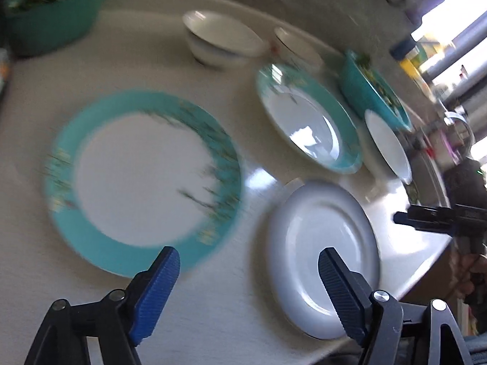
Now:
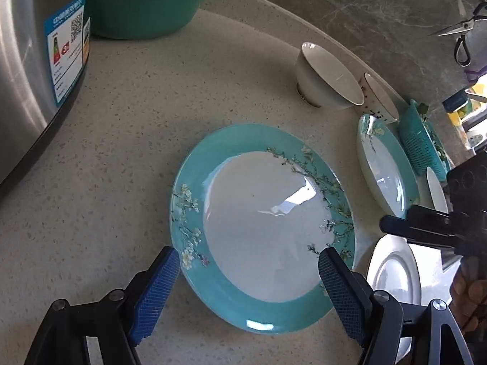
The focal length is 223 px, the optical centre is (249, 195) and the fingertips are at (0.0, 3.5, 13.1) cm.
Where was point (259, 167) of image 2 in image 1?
[132, 126]
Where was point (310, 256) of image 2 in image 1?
[187, 201]
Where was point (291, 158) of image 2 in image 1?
[166, 114]
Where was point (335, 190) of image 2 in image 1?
[219, 136]
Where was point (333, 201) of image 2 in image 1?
[217, 147]
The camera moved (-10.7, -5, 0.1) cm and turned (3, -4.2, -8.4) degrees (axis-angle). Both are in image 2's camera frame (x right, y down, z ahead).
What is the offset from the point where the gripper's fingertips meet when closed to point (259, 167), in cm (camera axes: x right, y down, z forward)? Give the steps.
Same point in image 1: (132, 126)
Lens distortion: too large to triangulate
Estimated depth ~ 21.6 cm
Right of the camera = (x - centre x) * depth / focal length = (259 - 249) * 21.6 / 223 = 1.0 cm
Down from the camera = (y - centre y) * depth / focal length = (167 - 195) * 21.6 / 223 = -2.7 cm
Offset = (right, down, depth) - fingertips = (1.0, -2.7, 21.6) - (0.0, 3.5, 13.1) = (1.0, -6.2, 8.5) cm
Would closing now pinch that exact spot? no
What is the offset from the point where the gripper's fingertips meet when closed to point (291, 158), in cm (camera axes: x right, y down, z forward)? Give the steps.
Same point in image 1: (166, 114)
Lens distortion: too large to triangulate
Estimated depth ~ 23.3 cm
Right of the camera = (x - centre x) * depth / focal length = (291 - 249) * 23.3 / 223 = 4.4 cm
Down from the camera = (y - centre y) * depth / focal length = (158 - 195) * 23.3 / 223 = -3.9 cm
Offset = (right, down, depth) - fingertips = (4.4, -3.9, 23.3) - (0.0, 3.5, 13.1) = (4.4, -7.4, 10.2) cm
Would closing now pinch that exact spot? no
